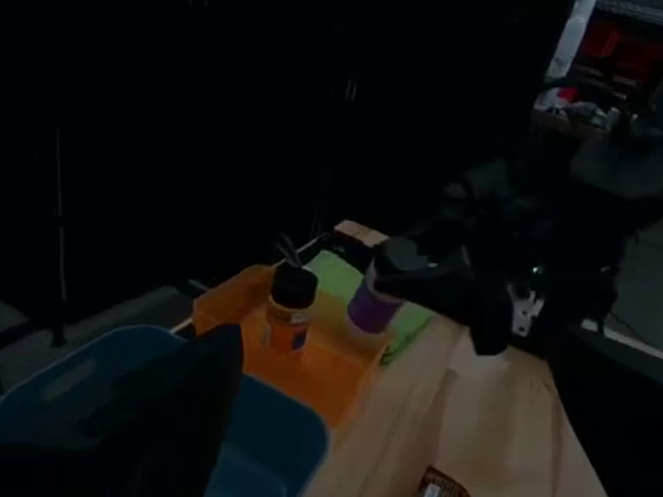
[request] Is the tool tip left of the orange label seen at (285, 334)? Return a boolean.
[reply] False
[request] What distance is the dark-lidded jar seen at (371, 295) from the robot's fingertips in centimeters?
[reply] 32.5 cm
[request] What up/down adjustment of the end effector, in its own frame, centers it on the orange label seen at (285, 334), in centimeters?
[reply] 17.3 cm down
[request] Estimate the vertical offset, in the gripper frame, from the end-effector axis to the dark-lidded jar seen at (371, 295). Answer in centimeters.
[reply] 11.8 cm down
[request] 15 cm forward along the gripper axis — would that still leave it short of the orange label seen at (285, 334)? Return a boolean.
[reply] True
